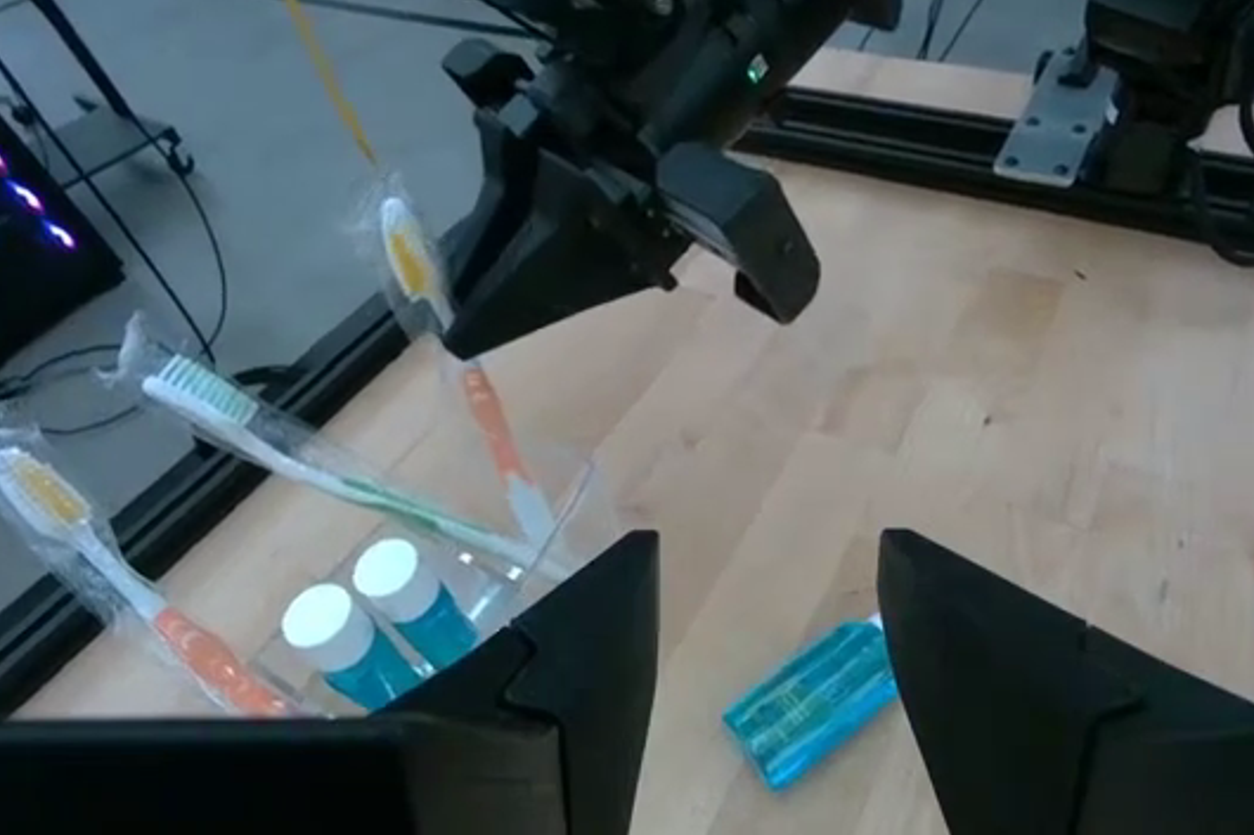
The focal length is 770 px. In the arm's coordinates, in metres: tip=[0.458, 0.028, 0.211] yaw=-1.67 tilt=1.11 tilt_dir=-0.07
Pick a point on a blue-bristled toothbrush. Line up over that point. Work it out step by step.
Blue-bristled toothbrush: pixel (185, 389)
Going straight down, the gripper lands: below the image
Offset right in the image ≈ -0.171 m
Offset up in the image ≈ 0.108 m
Image right, in the arm's axes = (cos(yaw), sin(yaw)) = (cos(-1.67), sin(-1.67)) = (-0.099, -0.995)
Image up, in the arm's axes = (-sin(yaw), cos(yaw)) = (0.995, -0.099)
Move = offset right × image right + offset up × image up = -0.171 × (-0.099, -0.995) + 0.108 × (0.995, -0.099) = (0.124, 0.159) m
New position = tip + move = (0.458, 0.028) + (0.124, 0.159) = (0.582, 0.187) m
Distance to move = √(0.124² + 0.159²) = 0.202 m
Lined up to begin with (within 0.02 m)? 0.202 ≥ 0.02, so no
